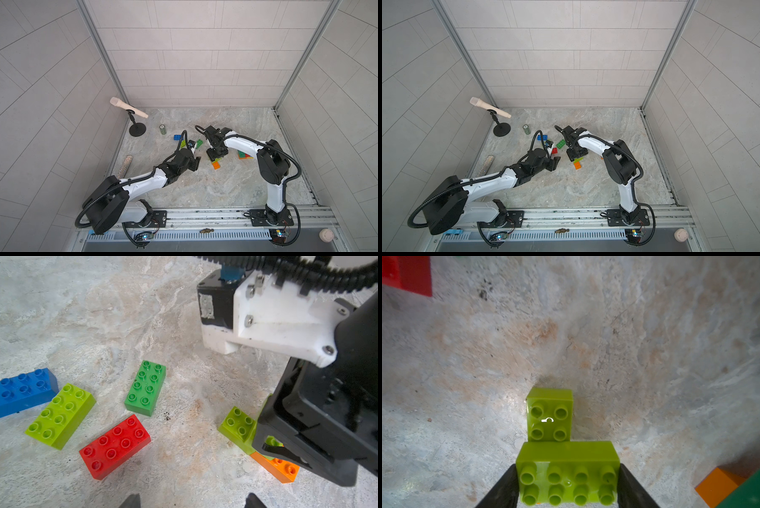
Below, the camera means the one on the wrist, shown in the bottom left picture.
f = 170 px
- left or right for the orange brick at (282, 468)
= right
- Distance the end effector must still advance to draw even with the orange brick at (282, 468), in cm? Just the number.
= 7.0
